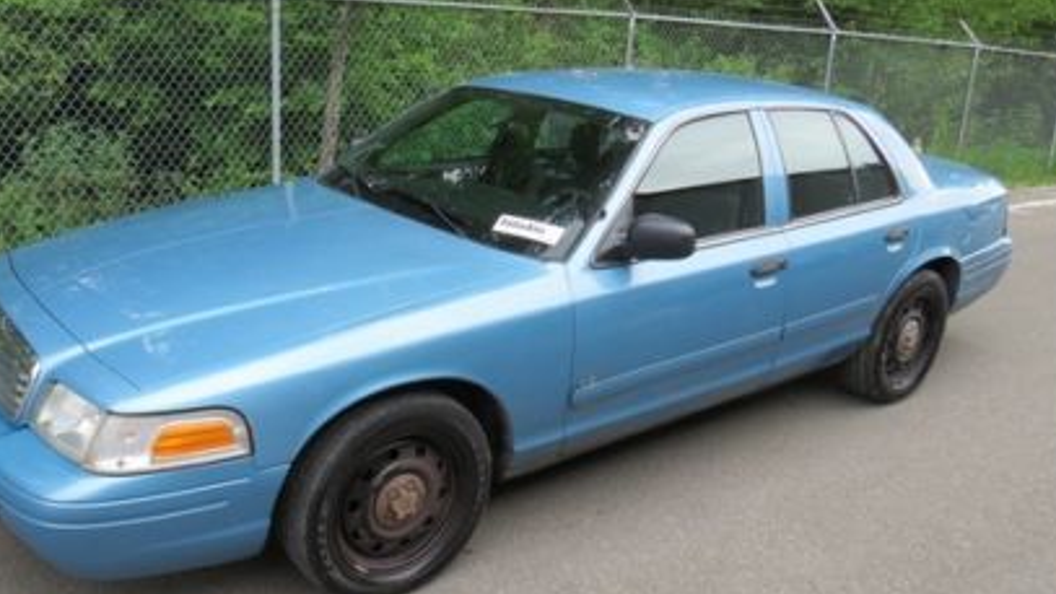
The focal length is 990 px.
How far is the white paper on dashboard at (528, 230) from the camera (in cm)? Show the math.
Endpoints: (494, 221), (562, 237)
True span: about 24.0 cm
Apparent span = sqrt((562 - 494)^2 + (237 - 221)^2) = 70 px
Depth = focal length * true span / apparent span = 990 * 24.0 / 70 = 339.4 cm
